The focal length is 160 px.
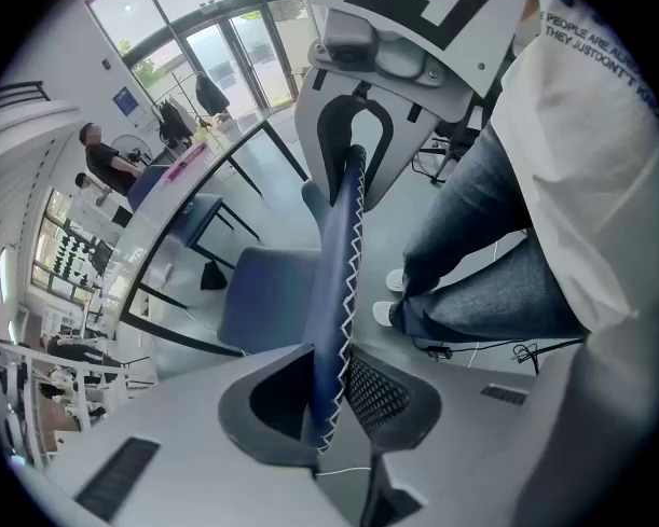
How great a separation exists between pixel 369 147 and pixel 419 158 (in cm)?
52.1

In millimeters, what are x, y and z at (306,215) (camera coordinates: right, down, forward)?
(-178, -386, 1248)

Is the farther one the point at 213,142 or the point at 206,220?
the point at 206,220

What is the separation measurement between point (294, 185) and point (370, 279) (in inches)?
42.94

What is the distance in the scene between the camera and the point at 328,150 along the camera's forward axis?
0.376ft

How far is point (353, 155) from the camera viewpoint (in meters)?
0.138

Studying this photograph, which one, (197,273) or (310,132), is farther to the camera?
(197,273)

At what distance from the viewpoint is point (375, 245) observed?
1.069 meters

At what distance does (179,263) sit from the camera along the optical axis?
1355 mm

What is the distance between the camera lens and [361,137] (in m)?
1.566

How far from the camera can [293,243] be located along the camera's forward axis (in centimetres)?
117.1

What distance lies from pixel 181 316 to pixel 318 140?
5.681ft

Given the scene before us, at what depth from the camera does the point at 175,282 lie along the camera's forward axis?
126.8cm

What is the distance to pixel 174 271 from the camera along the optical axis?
133.2 centimetres

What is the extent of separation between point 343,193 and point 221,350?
39.64 inches

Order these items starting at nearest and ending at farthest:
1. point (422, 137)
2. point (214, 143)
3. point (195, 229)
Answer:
1. point (422, 137)
2. point (214, 143)
3. point (195, 229)

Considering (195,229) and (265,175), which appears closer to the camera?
(195,229)

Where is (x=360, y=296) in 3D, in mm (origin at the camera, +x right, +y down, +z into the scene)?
(190, 203, 966)

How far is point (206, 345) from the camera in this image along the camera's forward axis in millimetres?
647

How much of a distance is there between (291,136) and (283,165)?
0.721 metres

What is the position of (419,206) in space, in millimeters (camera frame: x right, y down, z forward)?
(689, -438, 1128)

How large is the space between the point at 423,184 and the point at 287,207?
1177 millimetres

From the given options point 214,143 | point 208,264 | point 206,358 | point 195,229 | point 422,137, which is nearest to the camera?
point 422,137
